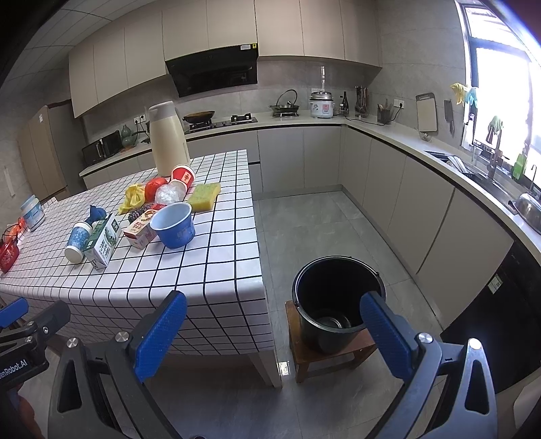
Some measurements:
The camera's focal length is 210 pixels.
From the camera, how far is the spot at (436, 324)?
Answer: 90.4 centimetres
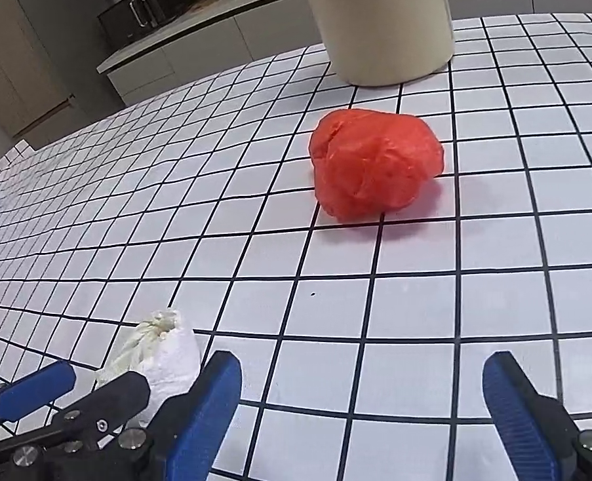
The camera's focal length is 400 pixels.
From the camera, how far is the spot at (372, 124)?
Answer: 20.9 centimetres
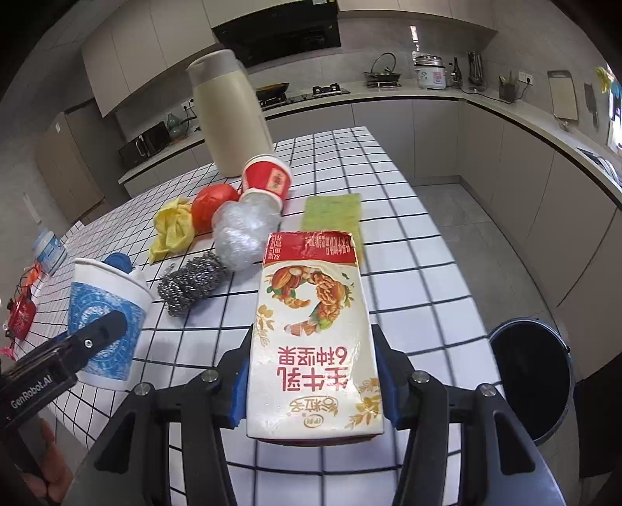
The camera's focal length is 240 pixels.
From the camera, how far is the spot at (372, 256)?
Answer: 21.6 centimetres
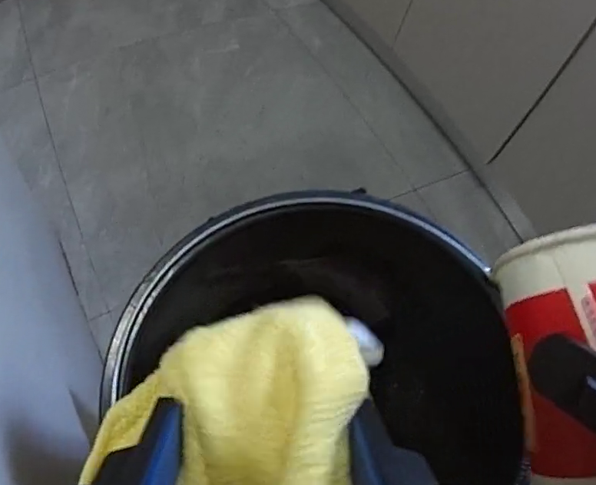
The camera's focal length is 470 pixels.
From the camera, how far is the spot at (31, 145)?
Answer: 102.5 centimetres
